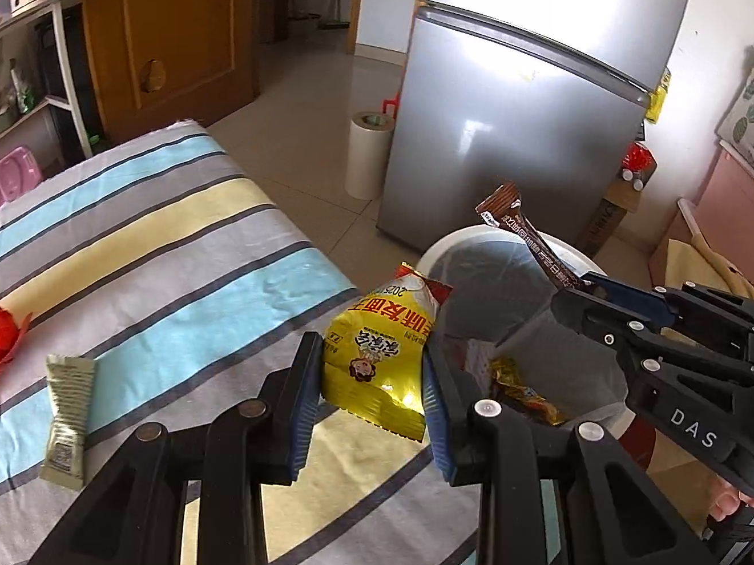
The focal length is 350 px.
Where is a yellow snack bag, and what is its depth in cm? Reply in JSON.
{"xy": [379, 354], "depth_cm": 10.2}
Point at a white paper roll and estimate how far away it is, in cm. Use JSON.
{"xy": [370, 154], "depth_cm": 98.0}
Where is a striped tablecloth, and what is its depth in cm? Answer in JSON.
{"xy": [148, 251], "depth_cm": 21.8}
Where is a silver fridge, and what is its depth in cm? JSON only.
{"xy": [536, 51], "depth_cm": 49.8}
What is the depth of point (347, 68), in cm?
205.5
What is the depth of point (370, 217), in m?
1.053
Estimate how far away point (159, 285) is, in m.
0.201
